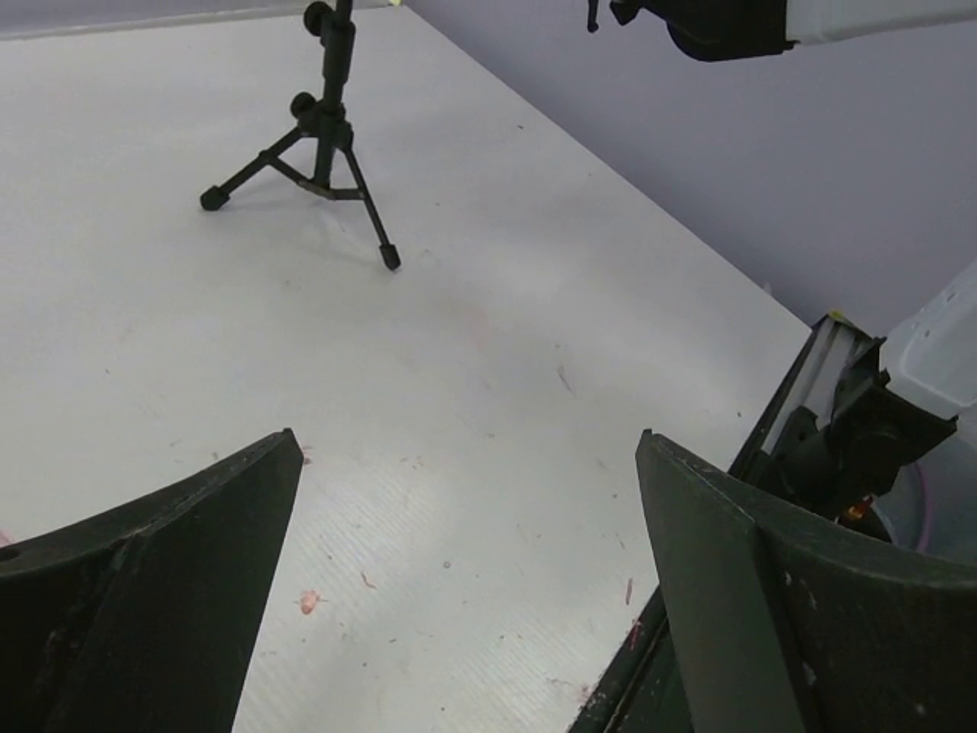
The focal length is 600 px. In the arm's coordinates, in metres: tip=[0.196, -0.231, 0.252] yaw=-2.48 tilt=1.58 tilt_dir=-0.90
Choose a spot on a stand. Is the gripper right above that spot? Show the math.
Stand: pixel (321, 121)
Spot straight below the gripper: (328, 679)
Gap right in the image ≈ -0.082 m
Gap up in the image ≈ 0.335 m
Image right, in the arm's axes = (cos(yaw), sin(yaw)) = (cos(-2.48), sin(-2.48)) = (-0.789, -0.614)
Image up, in the arm's axes = (-sin(yaw), cos(yaw)) = (0.614, -0.789)
Move = gap right · image right + gap up · image up = -0.082 · (-0.789, -0.614) + 0.335 · (0.614, -0.789) = (0.270, -0.214) m
Target = tip + move = (0.196, -0.231) + (0.270, -0.214) = (0.466, -0.445) m
Distance to move = √(0.270² + (-0.214)²) = 0.345 m
Lined up (within 0.02 m)? 0.345 ≥ 0.02, so no
